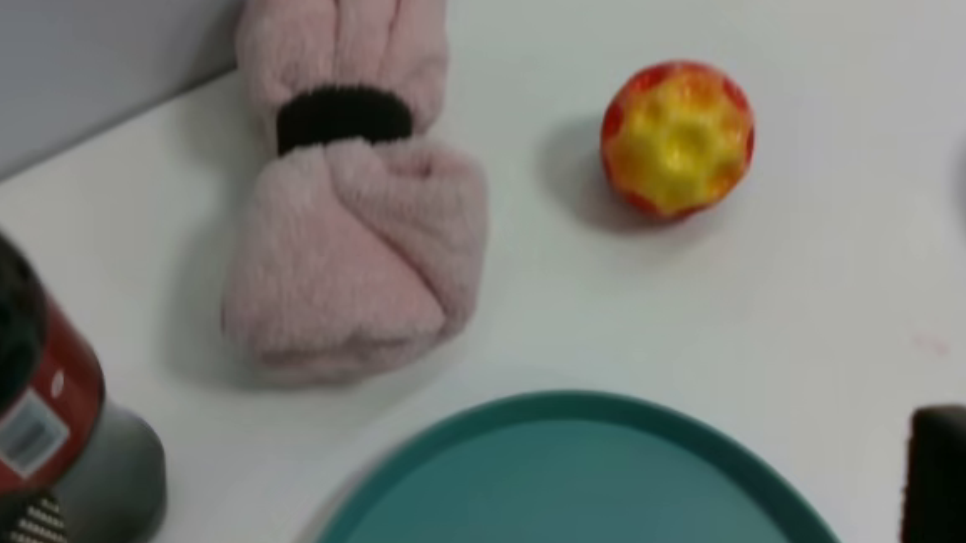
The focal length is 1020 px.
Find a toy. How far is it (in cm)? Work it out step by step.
Position in the image: (678, 124)
Endpoints: (627, 199), (727, 78)
Size in pixels = √((727 - 627)² + (199 - 78)²) = 157 px
Actual size ≈ 6.7 cm
Distance from the camera = focal length × actual size / size in pixels = 1020 × 6.7 / 157 = 43.5 cm
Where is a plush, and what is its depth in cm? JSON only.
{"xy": [359, 255], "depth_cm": 38.4}
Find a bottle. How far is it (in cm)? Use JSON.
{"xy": [24, 413], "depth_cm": 26.9}
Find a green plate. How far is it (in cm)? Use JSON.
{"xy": [553, 510], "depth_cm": 38.5}
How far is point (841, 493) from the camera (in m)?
0.409
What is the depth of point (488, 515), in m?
0.382
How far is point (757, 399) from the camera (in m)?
0.429
